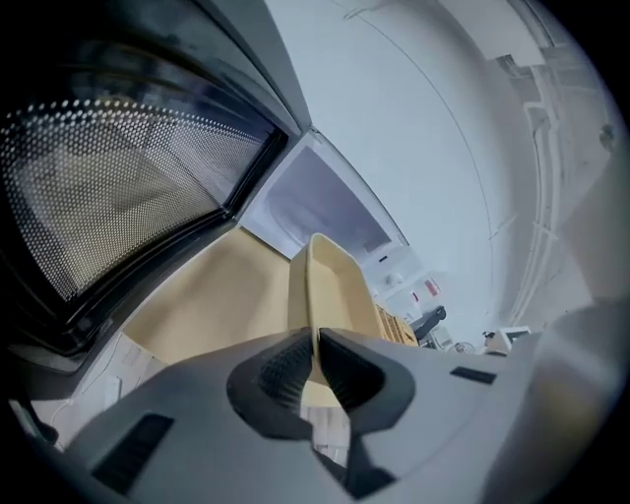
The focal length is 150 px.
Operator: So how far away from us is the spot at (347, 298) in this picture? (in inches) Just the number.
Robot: 7.7
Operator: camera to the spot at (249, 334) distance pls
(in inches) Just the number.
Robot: 7.9
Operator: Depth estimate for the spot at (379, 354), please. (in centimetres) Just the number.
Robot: 6.5
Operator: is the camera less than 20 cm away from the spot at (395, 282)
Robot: No
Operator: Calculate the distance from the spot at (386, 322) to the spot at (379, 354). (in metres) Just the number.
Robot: 0.415
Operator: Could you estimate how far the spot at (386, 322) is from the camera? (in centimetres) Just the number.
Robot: 40.3
